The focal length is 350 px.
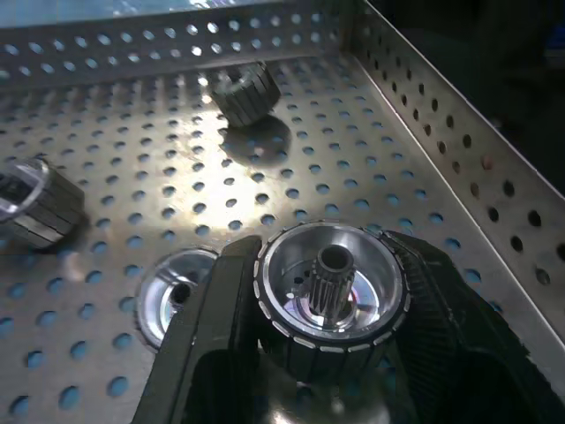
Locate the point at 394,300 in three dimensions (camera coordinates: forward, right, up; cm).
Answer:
(8.1, 2.7, -2.0)

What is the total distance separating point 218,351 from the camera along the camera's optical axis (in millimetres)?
62

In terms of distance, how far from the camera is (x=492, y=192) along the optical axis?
141 mm

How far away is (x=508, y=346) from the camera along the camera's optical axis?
0.203 feet

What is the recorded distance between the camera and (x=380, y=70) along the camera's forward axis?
22.3cm

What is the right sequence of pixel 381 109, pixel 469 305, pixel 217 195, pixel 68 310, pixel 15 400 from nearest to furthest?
pixel 469 305
pixel 15 400
pixel 68 310
pixel 217 195
pixel 381 109

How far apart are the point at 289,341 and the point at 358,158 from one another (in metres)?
0.133

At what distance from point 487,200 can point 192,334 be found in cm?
13.3

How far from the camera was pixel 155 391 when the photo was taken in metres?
0.057

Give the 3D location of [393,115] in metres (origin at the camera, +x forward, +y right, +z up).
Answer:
(0.212, 0.070, 0.060)

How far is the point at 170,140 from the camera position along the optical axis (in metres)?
0.208

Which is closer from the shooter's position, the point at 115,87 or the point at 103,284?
the point at 103,284

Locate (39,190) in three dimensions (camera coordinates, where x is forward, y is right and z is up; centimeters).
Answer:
(14.9, -10.4, 1.0)

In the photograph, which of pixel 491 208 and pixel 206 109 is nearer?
pixel 491 208

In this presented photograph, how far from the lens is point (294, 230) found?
0.094m

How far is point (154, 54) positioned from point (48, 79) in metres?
0.082

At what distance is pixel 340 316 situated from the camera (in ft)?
0.275

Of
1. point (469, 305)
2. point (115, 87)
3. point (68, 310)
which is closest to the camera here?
point (469, 305)

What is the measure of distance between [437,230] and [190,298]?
0.121 m

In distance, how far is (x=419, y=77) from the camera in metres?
0.179

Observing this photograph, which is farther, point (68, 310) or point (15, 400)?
point (68, 310)

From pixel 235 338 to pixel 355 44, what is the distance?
248 millimetres

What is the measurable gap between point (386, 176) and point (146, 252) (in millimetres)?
122
